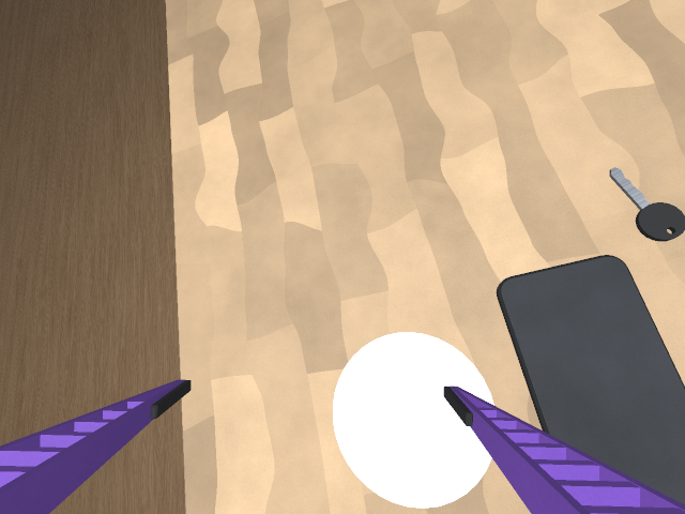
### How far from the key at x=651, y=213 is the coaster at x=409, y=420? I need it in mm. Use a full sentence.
The segment joining the coaster at x=409, y=420 and the key at x=651, y=213 has a length of 181 mm.

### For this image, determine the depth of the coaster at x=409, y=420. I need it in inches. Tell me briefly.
The depth of the coaster at x=409, y=420 is 7.7 in.

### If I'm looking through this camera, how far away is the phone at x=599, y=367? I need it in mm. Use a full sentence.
Seen from the camera, the phone at x=599, y=367 lies at a depth of 177 mm.

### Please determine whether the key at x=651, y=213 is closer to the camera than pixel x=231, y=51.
yes

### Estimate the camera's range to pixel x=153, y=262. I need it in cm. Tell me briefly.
In camera coordinates, pixel x=153, y=262 has a depth of 142.8 cm.

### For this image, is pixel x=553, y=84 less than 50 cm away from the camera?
yes

